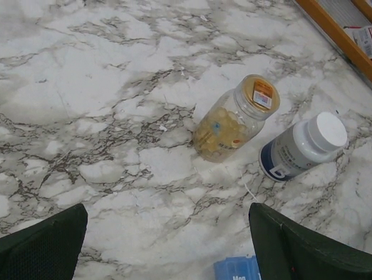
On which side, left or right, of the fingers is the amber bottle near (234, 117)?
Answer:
right
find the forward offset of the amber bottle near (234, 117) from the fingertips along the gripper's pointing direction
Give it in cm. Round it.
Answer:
approximately 11 cm
